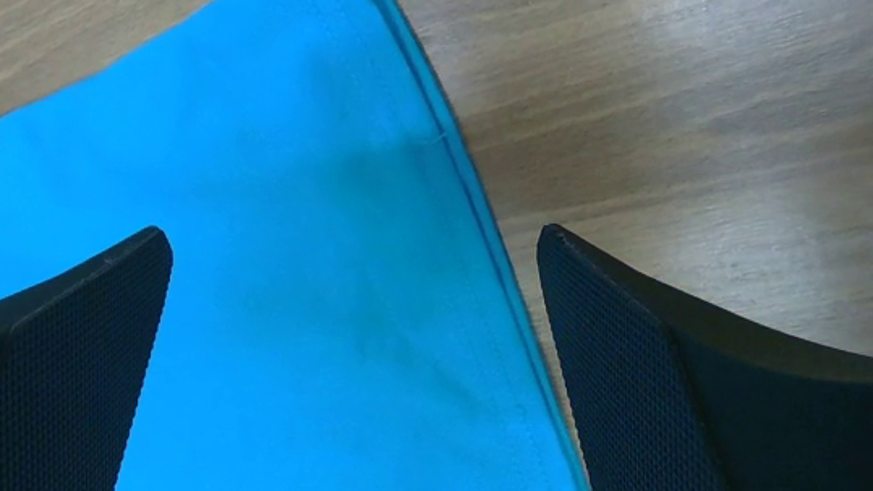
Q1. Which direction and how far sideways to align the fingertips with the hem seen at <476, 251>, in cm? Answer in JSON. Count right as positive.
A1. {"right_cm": 3.9}

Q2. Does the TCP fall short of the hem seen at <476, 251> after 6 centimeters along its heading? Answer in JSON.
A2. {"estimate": false}

